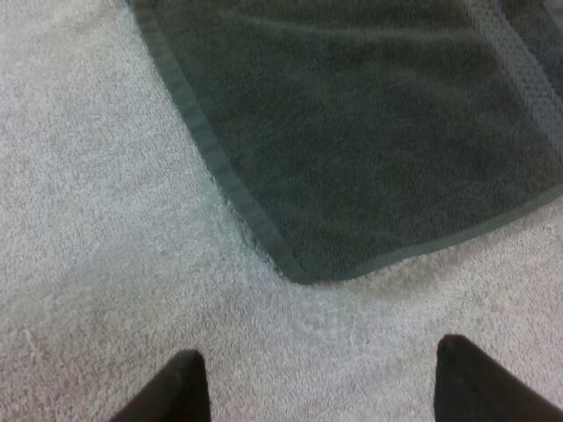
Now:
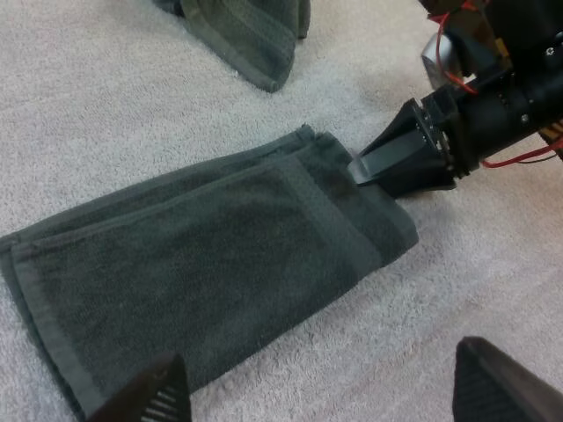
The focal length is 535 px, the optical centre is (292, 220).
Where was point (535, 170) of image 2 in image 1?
out of view
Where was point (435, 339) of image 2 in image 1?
out of view
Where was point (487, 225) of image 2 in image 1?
out of view
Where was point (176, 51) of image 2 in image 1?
out of view
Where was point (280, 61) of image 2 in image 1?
out of view
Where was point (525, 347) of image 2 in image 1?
out of view
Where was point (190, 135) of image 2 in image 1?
out of view
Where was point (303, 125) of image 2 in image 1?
out of view
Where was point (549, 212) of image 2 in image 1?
out of view
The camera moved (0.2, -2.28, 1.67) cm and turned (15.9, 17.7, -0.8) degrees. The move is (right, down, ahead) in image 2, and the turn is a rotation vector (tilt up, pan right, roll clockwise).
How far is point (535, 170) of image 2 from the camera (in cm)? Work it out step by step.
Match in image 1: out of view, so can't triangulate
Depth: about 57.4 cm
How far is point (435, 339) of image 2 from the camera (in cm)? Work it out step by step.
Match in image 1: out of view, so can't triangulate
Depth: about 40.4 cm
